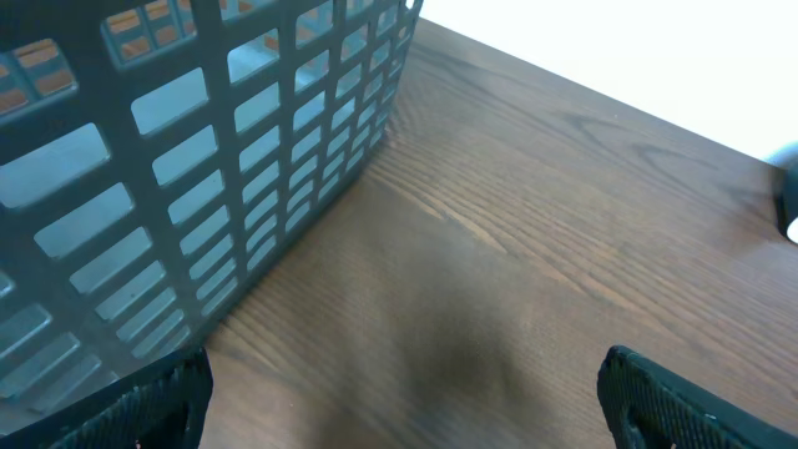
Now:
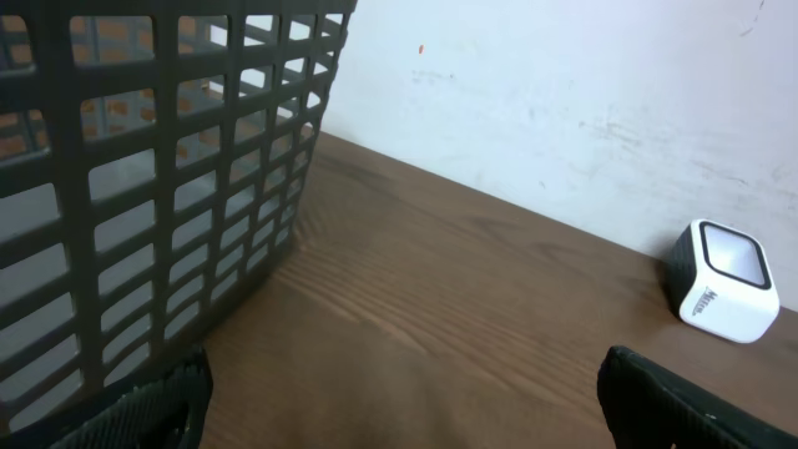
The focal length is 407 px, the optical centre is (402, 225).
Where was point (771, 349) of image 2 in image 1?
out of view
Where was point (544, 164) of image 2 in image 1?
[659, 51]
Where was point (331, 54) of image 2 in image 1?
out of view
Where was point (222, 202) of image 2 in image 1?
[329, 114]
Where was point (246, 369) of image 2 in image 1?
[347, 256]
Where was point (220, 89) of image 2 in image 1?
out of view
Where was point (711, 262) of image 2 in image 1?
out of view
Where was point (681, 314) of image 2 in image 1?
[789, 233]
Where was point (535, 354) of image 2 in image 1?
[613, 261]
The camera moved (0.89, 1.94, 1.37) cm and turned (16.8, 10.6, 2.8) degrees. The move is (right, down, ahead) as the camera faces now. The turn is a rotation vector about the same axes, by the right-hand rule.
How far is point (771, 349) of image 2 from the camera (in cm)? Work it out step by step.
In image 1: out of view, so can't triangulate
Depth by eye ≈ 45.3 cm
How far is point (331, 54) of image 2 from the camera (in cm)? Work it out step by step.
In image 1: out of view, so can't triangulate
Depth by eye ≈ 26.9 cm
